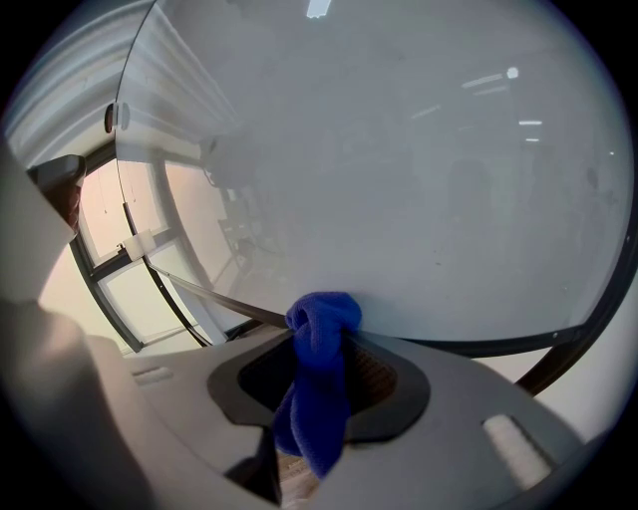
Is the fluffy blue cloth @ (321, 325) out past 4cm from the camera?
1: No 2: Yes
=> 2
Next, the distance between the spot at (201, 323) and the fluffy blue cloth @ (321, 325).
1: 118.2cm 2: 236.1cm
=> 1
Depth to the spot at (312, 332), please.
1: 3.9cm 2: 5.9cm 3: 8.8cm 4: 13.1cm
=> 3
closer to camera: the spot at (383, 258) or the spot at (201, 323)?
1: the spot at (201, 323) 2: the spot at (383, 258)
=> 2
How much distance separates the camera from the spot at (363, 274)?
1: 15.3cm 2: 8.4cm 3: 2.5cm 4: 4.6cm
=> 2
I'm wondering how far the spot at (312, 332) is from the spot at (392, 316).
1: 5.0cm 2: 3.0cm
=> 1
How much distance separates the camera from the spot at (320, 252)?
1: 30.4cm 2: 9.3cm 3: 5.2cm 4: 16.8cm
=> 2
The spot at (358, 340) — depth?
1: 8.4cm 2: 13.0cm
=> 1
